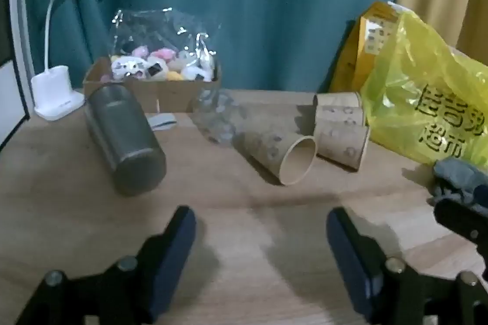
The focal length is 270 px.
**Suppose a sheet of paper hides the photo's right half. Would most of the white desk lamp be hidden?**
No

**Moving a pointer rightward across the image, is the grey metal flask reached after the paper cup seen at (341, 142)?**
No

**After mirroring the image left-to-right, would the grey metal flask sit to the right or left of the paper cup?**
Right

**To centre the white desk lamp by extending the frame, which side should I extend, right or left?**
Left

